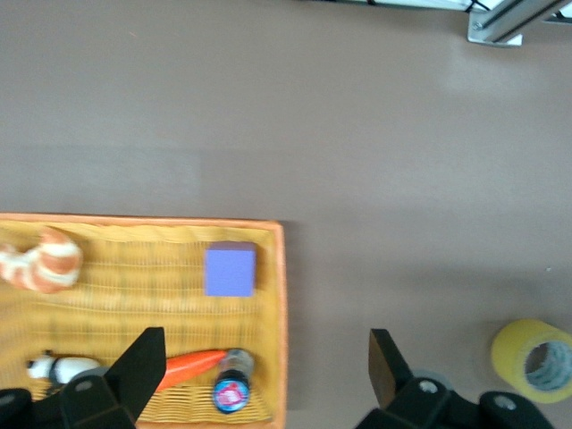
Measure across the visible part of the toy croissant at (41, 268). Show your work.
True size ~ 8.1 cm
Edges: (41, 230), (41, 292)
Size in the image = 292 - 230 = 62 px
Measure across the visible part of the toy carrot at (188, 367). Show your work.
True size ~ 3.3 cm
Edges: (184, 355), (193, 377)
Size in the image = sqrt((193 - 184)**2 + (377 - 355)**2) = 24 px
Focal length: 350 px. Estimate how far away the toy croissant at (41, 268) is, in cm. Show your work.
Depth = focal length * true size / size in the image = 350 * 8.1 / 62 = 45.7 cm
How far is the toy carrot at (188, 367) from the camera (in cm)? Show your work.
Depth = focal length * true size / size in the image = 350 * 3.3 / 24 = 48.1 cm
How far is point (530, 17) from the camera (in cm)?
42.6
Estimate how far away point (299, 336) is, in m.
0.517
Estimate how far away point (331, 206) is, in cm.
50.8
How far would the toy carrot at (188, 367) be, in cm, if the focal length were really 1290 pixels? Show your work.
Depth = focal length * true size / size in the image = 1290 * 3.3 / 24 = 177.4 cm
